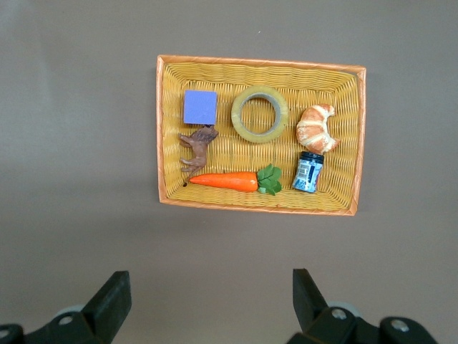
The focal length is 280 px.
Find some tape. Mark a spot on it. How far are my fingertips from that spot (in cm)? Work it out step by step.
Where the fingertips would meet: pixel (212, 274), depth ≈ 16.4 cm
Tape: pixel (265, 92), depth ≈ 53.3 cm
Ahead = object depth - fingertip depth = 53.3 - 16.4 = 36.9 cm
Right of the fingertips ≈ 7.7 cm
Down from the fingertips ≈ -21.4 cm
Straight-line distance = √(ahead² + right² + down²) = √(36.9² + 7.7² + (-21.4)²) = 43.3 cm
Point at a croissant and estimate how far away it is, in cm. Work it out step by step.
Location: (312, 134)
Edges: (312, 106), (321, 154)
Size in pixels = √((321 - 312)² + (154 - 106)²) = 49 px
Physical size ≈ 9.6 cm
Depth = focal length × physical size / size in pixels = 280 × 9.6 / 49 = 54.9 cm
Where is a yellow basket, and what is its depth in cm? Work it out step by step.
Location: (308, 84)
Edges: (156, 130), (364, 140)
Size in pixels = √((364 - 156)² + (140 - 130)²) = 208 px
Physical size ≈ 39.5 cm
Depth = focal length × physical size / size in pixels = 280 × 39.5 / 208 = 53.2 cm
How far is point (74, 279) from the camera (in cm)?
62.8
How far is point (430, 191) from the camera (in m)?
0.596
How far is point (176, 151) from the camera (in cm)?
57.0
